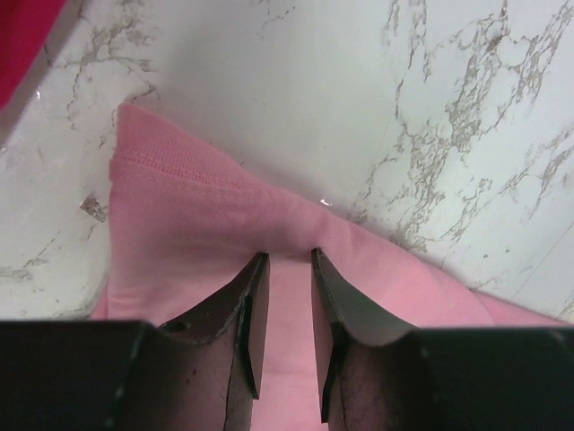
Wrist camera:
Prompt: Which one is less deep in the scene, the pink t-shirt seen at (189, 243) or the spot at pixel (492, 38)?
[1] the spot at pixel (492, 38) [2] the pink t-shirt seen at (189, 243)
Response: 2

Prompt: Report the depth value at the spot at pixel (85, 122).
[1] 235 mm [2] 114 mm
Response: 2

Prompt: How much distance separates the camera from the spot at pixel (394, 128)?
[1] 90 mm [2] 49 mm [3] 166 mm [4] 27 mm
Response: 3

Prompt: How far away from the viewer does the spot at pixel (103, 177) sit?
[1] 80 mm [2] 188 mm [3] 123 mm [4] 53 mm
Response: 3

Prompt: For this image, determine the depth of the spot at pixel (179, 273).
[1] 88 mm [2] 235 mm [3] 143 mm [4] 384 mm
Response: 3

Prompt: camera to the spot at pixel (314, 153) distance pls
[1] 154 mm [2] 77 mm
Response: 1

